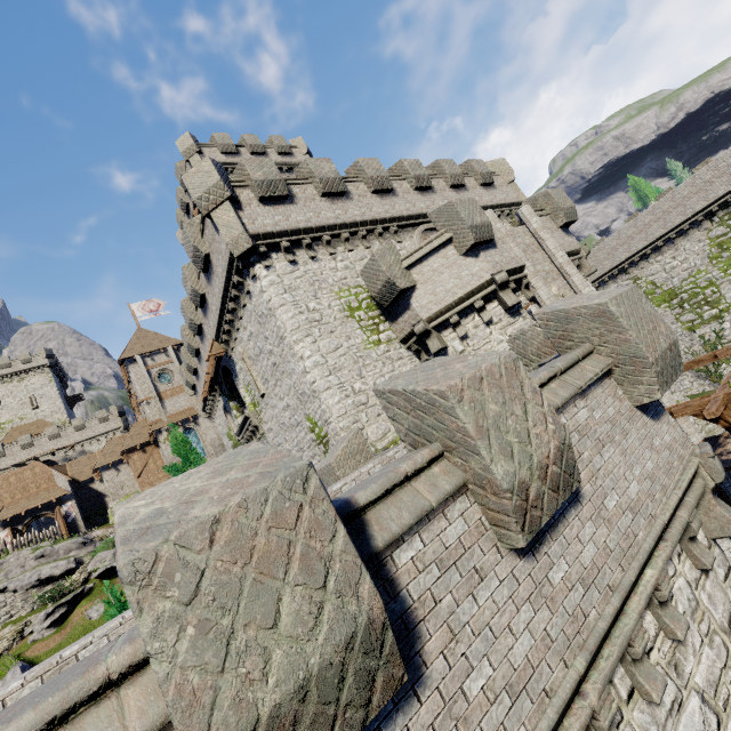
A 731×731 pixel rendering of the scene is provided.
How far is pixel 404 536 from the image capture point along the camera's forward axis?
3506mm

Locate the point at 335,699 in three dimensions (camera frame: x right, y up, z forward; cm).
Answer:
(-20, -220, 241)

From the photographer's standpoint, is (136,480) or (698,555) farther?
(136,480)

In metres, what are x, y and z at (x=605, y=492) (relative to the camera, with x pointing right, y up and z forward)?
(3.25, -1.72, 4.94)

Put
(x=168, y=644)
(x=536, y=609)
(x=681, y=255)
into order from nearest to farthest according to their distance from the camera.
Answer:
1. (x=168, y=644)
2. (x=536, y=609)
3. (x=681, y=255)

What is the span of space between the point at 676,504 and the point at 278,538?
600 cm

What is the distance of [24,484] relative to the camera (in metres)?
37.6

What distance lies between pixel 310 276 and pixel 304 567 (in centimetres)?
1324

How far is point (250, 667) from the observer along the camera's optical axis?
86.9 inches

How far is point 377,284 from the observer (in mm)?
14219

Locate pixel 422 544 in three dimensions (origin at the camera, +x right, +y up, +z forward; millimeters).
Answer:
(548, -1733, 3543)

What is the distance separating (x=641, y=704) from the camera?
4.38 metres

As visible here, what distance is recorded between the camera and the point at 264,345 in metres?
15.6

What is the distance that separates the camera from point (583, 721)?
3535mm

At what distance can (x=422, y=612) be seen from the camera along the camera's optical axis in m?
3.27

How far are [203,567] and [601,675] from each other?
169 inches

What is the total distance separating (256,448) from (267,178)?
1421 cm

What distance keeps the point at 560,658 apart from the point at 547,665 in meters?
0.19

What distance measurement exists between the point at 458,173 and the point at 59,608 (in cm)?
3830

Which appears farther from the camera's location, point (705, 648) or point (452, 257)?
point (452, 257)

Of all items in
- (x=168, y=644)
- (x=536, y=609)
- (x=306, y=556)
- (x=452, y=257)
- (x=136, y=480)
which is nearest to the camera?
(x=168, y=644)

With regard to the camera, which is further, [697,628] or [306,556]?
[697,628]

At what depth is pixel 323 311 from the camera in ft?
46.8
